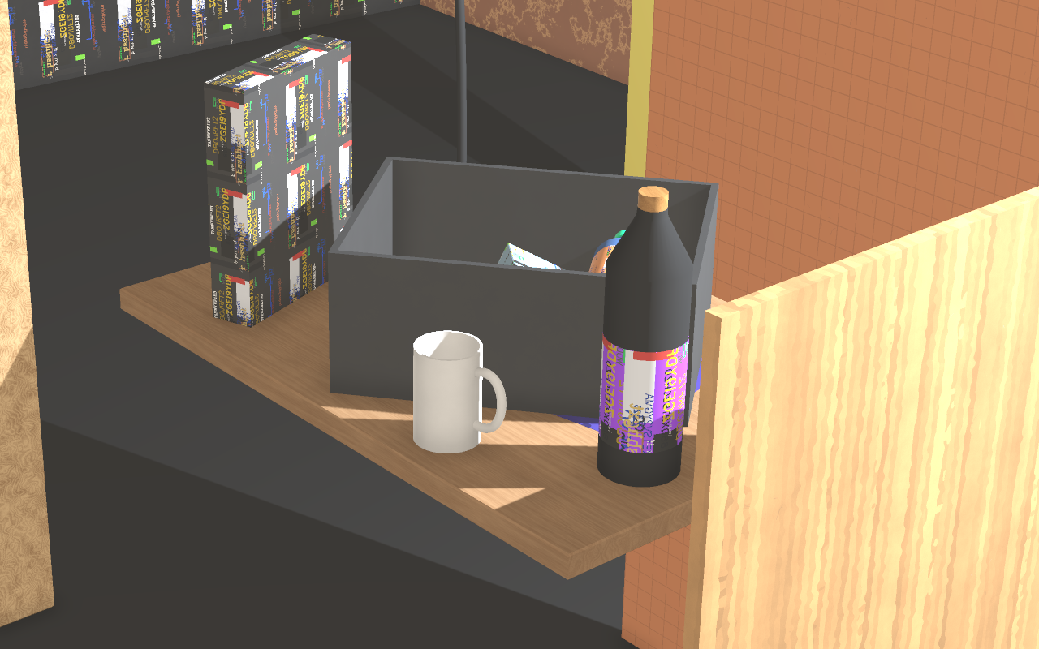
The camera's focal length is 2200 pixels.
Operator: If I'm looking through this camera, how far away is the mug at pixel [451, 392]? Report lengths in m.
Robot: 2.30 metres from the camera.
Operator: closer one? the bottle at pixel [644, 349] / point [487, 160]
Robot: Pretty sure it's the bottle at pixel [644, 349].
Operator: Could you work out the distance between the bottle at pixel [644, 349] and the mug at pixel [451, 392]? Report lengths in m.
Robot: I'd say 0.22 metres.
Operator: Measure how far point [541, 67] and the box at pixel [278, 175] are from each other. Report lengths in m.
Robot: Roughly 3.79 metres.
